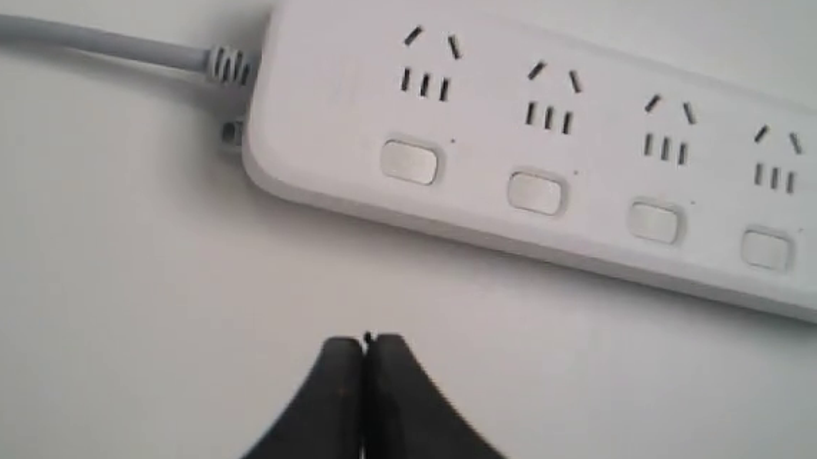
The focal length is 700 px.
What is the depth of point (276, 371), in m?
0.224
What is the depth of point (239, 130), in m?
0.227
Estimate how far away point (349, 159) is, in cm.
20.7
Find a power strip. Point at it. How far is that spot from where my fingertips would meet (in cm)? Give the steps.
Where the fingertips would meet: pixel (366, 415), depth ≈ 12.0 cm
Power strip: pixel (408, 110), depth ≈ 21.3 cm
Ahead = object depth - fingertip depth = 21.3 - 12.0 = 9.3 cm
Right of the fingertips ≈ 1.4 cm
Down from the fingertips ≈ -6.7 cm
Straight-line distance = √(ahead² + right² + down²) = √(9.3² + 1.4² + (-6.7)²) = 11.5 cm
